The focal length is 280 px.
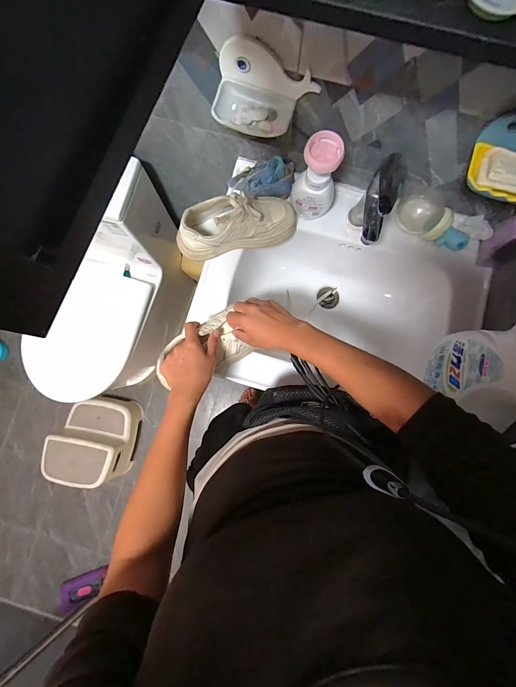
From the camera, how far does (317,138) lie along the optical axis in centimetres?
46.7

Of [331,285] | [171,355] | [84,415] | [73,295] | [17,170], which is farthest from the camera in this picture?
[84,415]

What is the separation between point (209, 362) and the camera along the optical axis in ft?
1.505

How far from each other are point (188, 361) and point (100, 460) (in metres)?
0.857

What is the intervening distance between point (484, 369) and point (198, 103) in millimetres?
652

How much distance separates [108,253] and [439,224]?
92.4cm

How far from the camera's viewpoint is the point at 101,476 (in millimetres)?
1034

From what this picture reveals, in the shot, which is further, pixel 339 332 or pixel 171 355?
pixel 339 332

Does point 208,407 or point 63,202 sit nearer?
point 63,202

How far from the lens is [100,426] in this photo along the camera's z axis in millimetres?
1140

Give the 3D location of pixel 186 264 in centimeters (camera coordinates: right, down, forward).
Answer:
(-26.7, -29.8, 106.5)

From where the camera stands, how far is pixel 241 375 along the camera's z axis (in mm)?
574

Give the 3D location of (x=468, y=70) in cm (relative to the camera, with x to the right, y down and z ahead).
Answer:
(27.4, -35.6, 37.0)

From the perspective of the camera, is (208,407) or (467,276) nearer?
(467,276)

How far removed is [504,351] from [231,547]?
0.420 meters

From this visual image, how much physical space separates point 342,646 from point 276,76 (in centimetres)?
64.2

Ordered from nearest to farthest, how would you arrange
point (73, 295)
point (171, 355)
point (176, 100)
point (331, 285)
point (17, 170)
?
point (17, 170)
point (171, 355)
point (176, 100)
point (331, 285)
point (73, 295)

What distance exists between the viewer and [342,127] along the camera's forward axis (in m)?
0.488

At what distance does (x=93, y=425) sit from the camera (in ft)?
3.724

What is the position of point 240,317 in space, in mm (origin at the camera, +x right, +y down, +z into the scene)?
(-29, -43, 467)

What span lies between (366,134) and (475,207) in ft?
0.919

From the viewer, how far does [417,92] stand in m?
0.412

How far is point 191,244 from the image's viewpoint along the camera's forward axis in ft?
1.787
